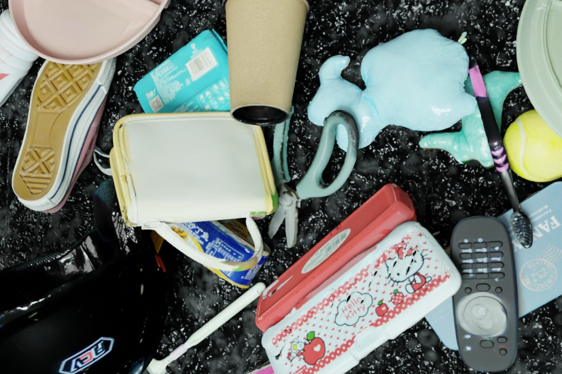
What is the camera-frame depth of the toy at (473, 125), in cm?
59.6
